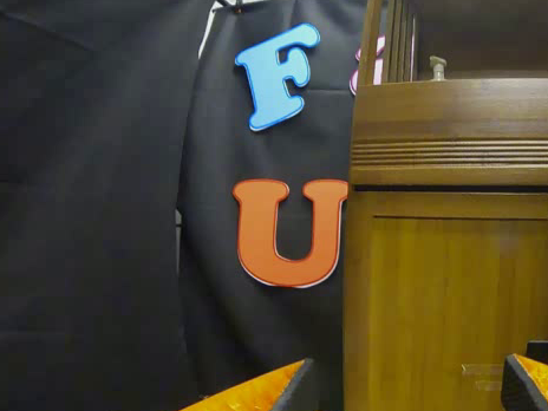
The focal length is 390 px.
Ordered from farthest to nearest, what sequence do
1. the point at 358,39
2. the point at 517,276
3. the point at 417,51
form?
the point at 358,39, the point at 417,51, the point at 517,276

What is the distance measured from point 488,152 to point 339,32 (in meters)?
0.805

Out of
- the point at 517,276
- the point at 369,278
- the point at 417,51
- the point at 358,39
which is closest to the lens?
the point at 517,276

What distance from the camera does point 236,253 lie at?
976 millimetres

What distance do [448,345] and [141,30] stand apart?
106.9cm

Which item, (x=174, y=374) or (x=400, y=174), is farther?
(x=174, y=374)

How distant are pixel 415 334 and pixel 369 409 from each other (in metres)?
0.143

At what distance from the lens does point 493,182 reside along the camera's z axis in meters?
0.352

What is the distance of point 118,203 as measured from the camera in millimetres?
836

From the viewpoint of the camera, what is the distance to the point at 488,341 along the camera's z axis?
34.9cm

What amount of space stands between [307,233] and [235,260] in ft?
0.683

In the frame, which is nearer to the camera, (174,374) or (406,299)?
(406,299)

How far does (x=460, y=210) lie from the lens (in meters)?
0.375

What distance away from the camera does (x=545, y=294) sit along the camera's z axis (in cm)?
32.0

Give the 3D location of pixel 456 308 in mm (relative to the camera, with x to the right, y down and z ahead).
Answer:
(195, 136, 372)

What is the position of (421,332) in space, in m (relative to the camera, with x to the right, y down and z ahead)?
(0.159, 0.170, 0.391)

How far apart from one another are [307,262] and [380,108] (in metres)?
0.563

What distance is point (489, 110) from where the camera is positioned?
36.4 cm

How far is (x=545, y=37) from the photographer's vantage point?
0.656m

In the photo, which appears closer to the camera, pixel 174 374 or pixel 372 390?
pixel 372 390

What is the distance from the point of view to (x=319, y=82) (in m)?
0.977

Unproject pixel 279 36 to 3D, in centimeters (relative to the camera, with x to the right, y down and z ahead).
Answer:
(-2.2, -56.5, 104.0)

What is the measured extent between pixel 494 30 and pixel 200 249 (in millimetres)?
982
